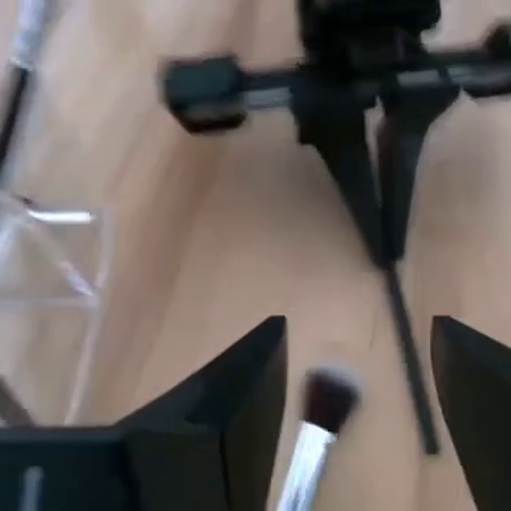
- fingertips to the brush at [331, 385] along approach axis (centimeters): 5.3
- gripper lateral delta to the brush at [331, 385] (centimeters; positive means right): -0.6
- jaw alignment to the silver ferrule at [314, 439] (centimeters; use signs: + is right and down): [-1.2, +6.2]
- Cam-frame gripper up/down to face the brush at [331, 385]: down
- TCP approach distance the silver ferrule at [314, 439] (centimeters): 3.8
